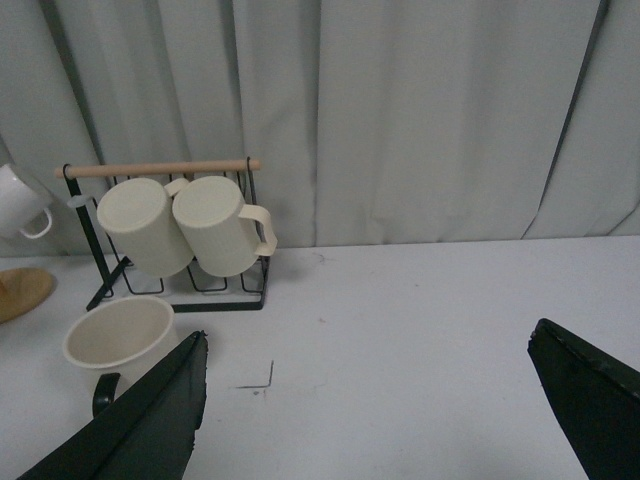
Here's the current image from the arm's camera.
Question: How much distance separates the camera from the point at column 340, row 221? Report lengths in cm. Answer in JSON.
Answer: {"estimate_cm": 59.6}

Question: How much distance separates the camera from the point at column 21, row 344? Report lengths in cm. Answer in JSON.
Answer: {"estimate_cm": 46.8}

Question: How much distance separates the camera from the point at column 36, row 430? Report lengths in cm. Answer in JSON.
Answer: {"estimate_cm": 37.0}

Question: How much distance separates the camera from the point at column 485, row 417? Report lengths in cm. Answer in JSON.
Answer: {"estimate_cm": 36.9}

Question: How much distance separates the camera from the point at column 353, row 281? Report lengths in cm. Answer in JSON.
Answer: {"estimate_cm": 55.5}

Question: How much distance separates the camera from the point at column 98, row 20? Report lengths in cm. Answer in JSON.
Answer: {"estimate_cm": 42.7}

